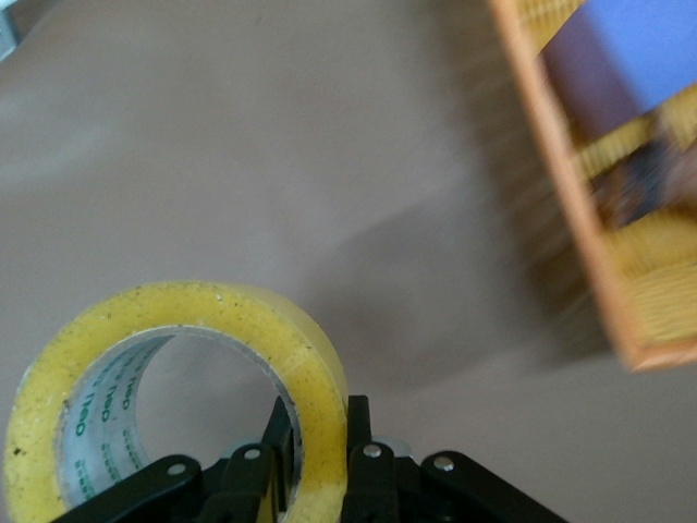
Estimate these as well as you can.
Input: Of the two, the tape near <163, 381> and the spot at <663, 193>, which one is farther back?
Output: The tape near <163, 381>
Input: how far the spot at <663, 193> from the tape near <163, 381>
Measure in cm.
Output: 35.5 cm
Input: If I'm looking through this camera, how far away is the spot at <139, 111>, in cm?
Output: 31.1 cm
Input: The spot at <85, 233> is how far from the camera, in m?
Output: 0.321 m
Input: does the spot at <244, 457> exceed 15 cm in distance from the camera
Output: Nope
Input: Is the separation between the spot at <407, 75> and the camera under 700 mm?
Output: Yep
